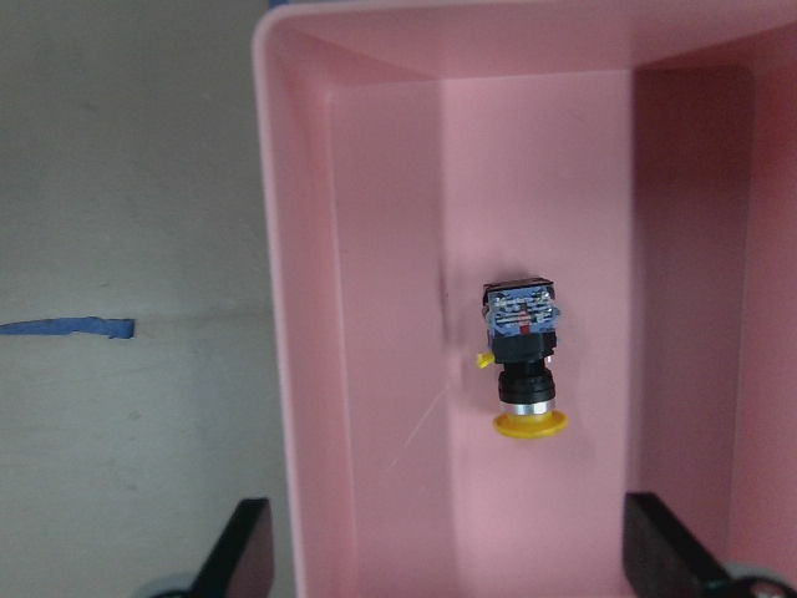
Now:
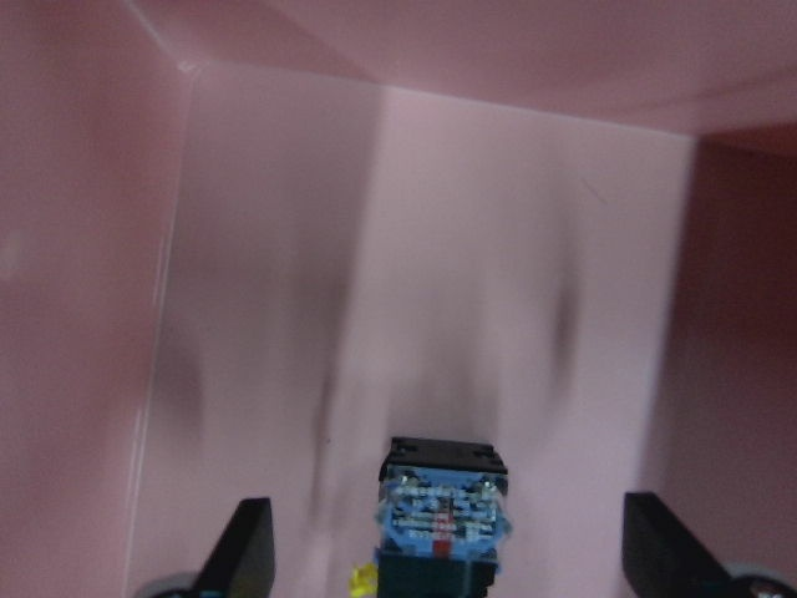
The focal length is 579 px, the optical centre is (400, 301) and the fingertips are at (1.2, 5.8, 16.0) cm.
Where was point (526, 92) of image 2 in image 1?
[525, 67]
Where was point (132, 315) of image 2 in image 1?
[325, 249]
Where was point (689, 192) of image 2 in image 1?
[633, 104]
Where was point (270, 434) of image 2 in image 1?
[413, 299]
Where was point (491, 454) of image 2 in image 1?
[542, 279]
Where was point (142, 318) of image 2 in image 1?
[329, 250]
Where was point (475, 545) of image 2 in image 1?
[542, 324]
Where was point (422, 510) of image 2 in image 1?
[511, 312]
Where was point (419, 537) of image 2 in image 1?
[512, 326]
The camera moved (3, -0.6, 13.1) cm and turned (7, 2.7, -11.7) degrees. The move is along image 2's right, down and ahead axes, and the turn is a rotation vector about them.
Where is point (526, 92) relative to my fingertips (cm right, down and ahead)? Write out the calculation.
In image 1: (525, 67)
Lens distortion: small
Without the rotation = (525, 67) rotated by (-7, -2.7, 11.7) degrees = (528, 173)
Disparity in y = 173 - 92 = 81 px
Pixels from centre = 173 - 301 = -128 px
Depth = (focal length * move down - pixels from centre * move ahead) / disparity = (579 * (-0.6) - (-128) * 13.1) / 81 = (-347.4 - (-1676.8)) / 81 = 1329.4 / 81 = 16.4 cm
Right of the camera = (x - centre x) * depth / focal length = (526 - 400) * 16.4 / 579 = 3.6 cm
Down from the camera = (y - centre y) * depth / focal length = (92 - 301) * 16.4 / 579 = -5.9 cm
From the fingertips = (right, down, depth) - fingertips = (3.6, -5.9, 16.4) - (1.2, 5.8, 16.0) = (2.4, -11.7, 0.4) cm
Between the fingers? no
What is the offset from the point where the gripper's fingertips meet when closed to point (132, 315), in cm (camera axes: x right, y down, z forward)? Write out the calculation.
In image 1: (325, 249)
Lens distortion: small
Without the rotation = (325, 249) rotated by (-7, -2.7, 11.7) degrees = (303, 302)
Disparity in x = 303 - 132 = 171 px
Pixels from centre = 303 - 400 = -97 px
Depth = (focal length * move right - pixels from centre * move ahead) / disparity = (579 * 3 - (-97) * 13.1) / 171 = (1737 - (-1270.7)) / 171 = 3007.7 / 171 = 17.6 cm
Right of the camera = (x - centre x) * depth / focal length = (132 - 400) * 17.6 / 579 = -8.1 cm
Down from the camera = (y - centre y) * depth / focal length = (315 - 301) * 17.6 / 579 = 0.4 cm
From the fingertips = (right, down, depth) - fingertips = (-8.1, 0.4, 17.6) - (1.2, 5.8, 16.0) = (-9.3, -5.4, 1.6) cm
Between the fingers? no
